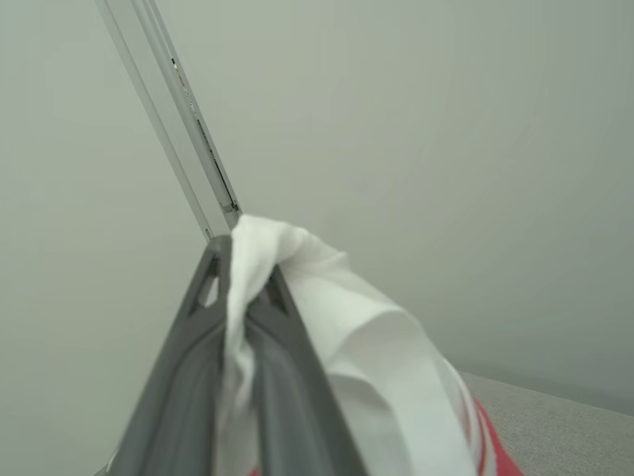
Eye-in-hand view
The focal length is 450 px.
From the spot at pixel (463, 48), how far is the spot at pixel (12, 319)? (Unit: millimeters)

I get 731 mm.

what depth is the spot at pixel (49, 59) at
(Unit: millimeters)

Looks like 672 mm.

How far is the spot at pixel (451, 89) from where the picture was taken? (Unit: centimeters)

51.5 cm from the camera.

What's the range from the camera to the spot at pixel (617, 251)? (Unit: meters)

I'd say 0.505 m.

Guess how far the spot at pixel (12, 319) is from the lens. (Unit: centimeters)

65.8 cm.

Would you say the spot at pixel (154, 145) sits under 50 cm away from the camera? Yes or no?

no

